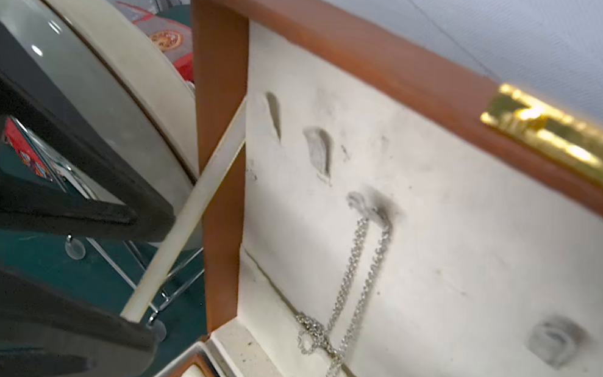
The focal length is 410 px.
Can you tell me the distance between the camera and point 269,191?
0.554 ft

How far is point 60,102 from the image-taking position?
12.8 centimetres

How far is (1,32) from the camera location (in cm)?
12.0

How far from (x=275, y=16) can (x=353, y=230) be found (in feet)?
0.211

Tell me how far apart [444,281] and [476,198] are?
2.6 cm

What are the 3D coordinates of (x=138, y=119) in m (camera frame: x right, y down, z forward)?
(-0.070, -0.027, 0.177)

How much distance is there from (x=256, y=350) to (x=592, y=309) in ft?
0.565

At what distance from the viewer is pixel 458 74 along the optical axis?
0.087 meters

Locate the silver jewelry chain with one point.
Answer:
[358,287]

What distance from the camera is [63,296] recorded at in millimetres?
92

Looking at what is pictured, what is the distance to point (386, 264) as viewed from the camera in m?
0.128

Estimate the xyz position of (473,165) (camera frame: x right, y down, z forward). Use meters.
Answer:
(0.039, -0.004, 0.096)

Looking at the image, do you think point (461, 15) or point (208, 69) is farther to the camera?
point (461, 15)

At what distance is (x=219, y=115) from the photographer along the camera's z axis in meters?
0.160

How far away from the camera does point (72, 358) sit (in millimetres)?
103

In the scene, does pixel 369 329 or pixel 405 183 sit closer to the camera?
pixel 405 183

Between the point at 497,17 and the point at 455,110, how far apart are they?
0.871 ft

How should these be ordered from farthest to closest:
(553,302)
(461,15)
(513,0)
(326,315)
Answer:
1. (461,15)
2. (513,0)
3. (326,315)
4. (553,302)
